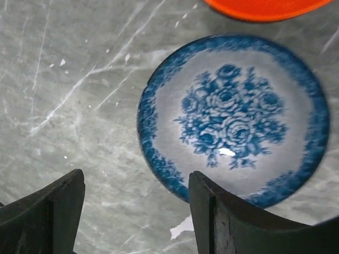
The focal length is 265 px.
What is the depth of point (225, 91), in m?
0.203
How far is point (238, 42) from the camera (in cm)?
15.5
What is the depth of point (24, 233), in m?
0.072
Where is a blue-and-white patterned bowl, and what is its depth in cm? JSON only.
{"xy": [233, 116], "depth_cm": 20.8}
